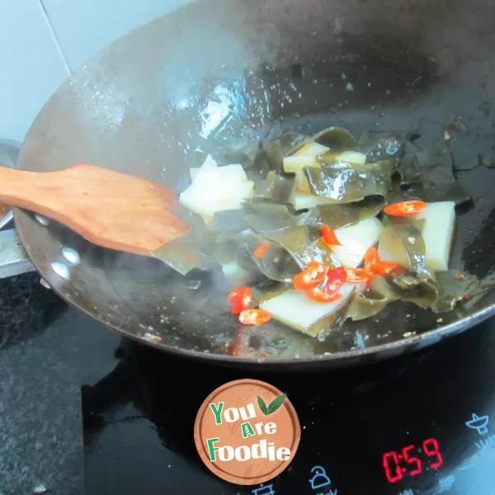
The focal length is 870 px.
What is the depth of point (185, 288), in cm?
52.2
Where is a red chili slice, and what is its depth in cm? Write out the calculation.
Location: (379, 265)
Edges: (365, 258), (403, 272)
Size in pixels = sqrt((403 - 365)^2 + (272 - 258)^2) = 40 px
True size: about 2.4 cm
Depth = focal length * true size / size in pixels = 870 * 2.4 / 40 = 52.2 cm
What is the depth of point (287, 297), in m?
0.494
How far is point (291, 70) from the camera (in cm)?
58.5
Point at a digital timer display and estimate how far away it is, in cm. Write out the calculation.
Location: (412, 460)
Edges: (385, 469), (439, 450)
Size in pixels = sqrt((439 - 385)^2 + (469 - 450)^2) = 57 px
True size: about 2.8 cm
Depth = focal length * true size / size in pixels = 870 * 2.8 / 57 = 42.7 cm
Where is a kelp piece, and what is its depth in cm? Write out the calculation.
Location: (412, 261)
Edges: (393, 218), (426, 307)
Size in pixels = sqrt((426 - 393)^2 + (307 - 218)^2) = 95 px
True size: about 5.4 cm
Depth = focal length * true size / size in pixels = 870 * 5.4 / 95 = 49.5 cm
